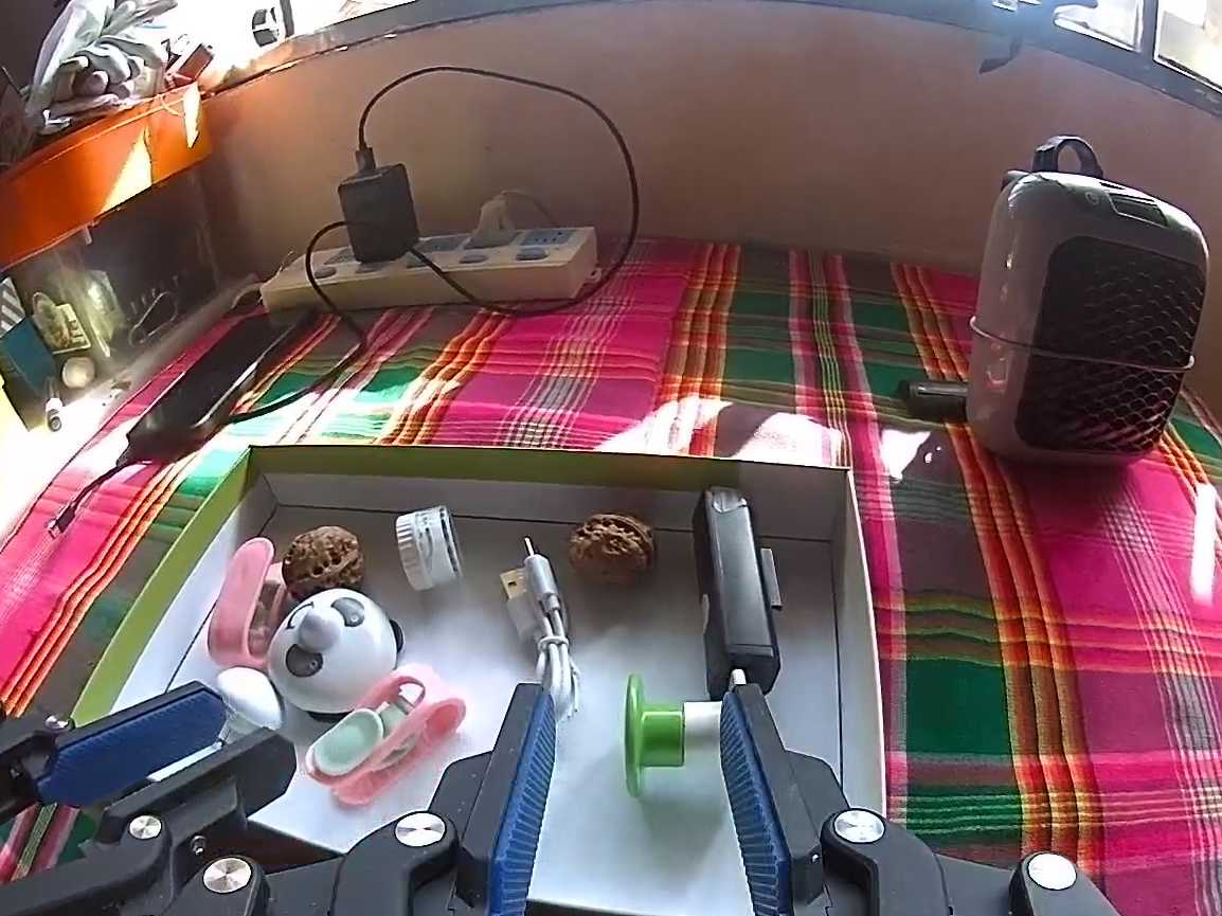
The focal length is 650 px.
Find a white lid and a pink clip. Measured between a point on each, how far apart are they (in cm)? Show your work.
White lid: at (426, 540), depth ≈ 21.2 cm
Pink clip: at (409, 707), depth ≈ 17.6 cm
Difference in the image plane ≈ 4.8 cm
Depth difference = 21.2 - 17.6 = 3.6 cm
Total distance = √(difference in the image plane² + depth difference²) = √(4.8² + 3.6²) = 6.0 cm
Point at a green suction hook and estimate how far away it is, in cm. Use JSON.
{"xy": [649, 726], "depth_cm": 16.0}
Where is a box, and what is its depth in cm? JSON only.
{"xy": [656, 856], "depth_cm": 15.9}
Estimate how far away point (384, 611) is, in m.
0.222
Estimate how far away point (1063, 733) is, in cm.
17.2
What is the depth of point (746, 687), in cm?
11.2
